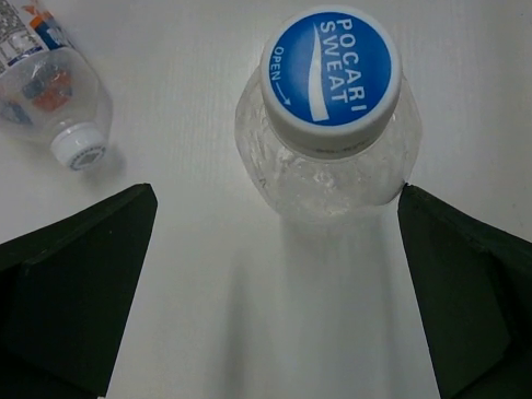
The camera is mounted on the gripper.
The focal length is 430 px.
In the gripper's forward direction, the gap from the tips to the bottle seen at 19,67 measures 117 millimeters.
In the photo, the bottle seen at 19,67 is found to the left of the gripper.
The lateral offset of the blue-and-white cap from the gripper fingertips is 14 millimeters to the right.
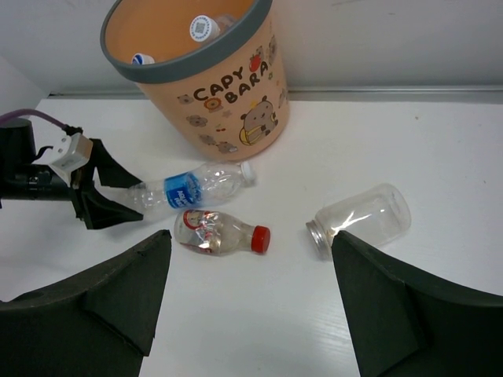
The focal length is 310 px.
In the gripper's forward direction, the gap from the tips to the red-capped bottle measures 190 millimeters.
In the photo, the white cap seen at 205,29 is found to the left of the gripper.
The lateral offset of the red-capped bottle from the gripper fingertips is 71 millimeters to the left.
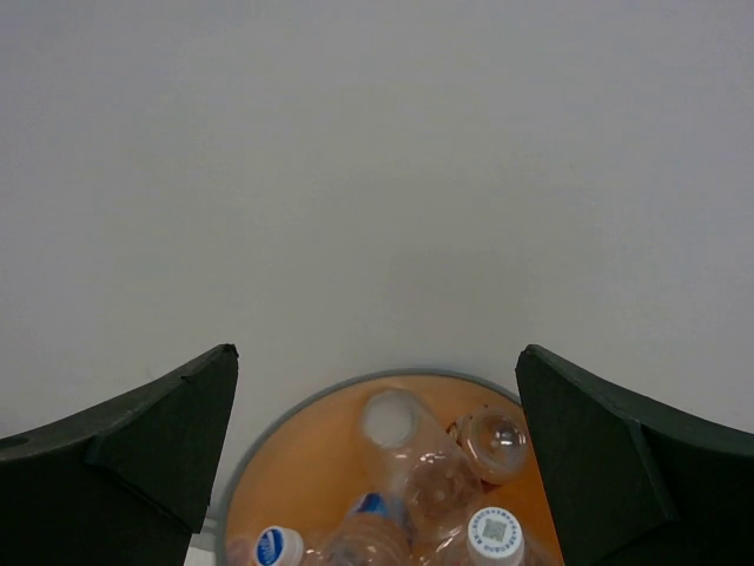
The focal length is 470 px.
In the photo, the white cap seen at 496,535 is found to the right of the gripper.
